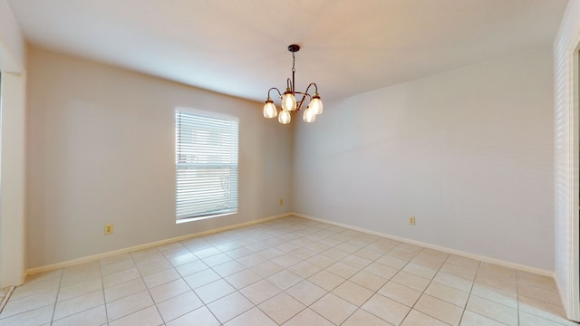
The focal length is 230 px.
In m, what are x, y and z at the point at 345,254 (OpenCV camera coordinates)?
(0.71, 1.15, 2.92)

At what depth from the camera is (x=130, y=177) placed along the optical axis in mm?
2957

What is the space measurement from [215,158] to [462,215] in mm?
3601

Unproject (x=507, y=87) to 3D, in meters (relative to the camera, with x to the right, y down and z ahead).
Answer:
(2.40, -0.83, 2.54)

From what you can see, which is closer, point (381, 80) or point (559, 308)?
point (559, 308)

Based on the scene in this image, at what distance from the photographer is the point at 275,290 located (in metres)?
2.09

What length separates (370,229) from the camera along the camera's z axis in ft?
12.3

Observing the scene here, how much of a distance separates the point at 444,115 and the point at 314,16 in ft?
7.24

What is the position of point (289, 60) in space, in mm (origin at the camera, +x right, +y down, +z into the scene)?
(-5, -1162, 2605)

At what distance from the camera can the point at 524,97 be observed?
2.45m

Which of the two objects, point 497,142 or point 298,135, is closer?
point 497,142

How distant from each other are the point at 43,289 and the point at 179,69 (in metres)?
2.57

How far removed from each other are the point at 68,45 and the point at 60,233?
6.47 ft

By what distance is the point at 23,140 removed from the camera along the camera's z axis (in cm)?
211

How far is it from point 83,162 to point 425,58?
4044 millimetres

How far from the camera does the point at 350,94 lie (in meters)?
3.87

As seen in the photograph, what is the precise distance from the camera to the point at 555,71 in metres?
2.26

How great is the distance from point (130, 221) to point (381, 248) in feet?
10.8

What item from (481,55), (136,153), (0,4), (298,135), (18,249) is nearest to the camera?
(0,4)

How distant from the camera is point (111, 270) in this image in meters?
2.43

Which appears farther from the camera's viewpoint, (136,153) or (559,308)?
(136,153)

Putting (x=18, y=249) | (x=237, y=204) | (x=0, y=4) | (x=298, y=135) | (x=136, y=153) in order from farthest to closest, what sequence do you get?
1. (x=298, y=135)
2. (x=237, y=204)
3. (x=136, y=153)
4. (x=18, y=249)
5. (x=0, y=4)

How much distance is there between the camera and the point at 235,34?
83.4 inches
